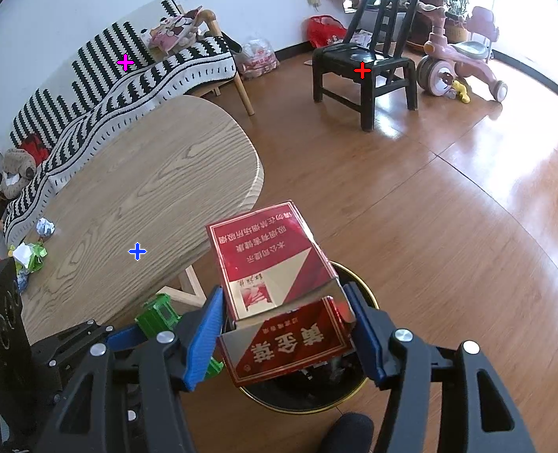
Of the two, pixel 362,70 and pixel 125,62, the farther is pixel 125,62.
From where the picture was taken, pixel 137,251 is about 23.2cm away.
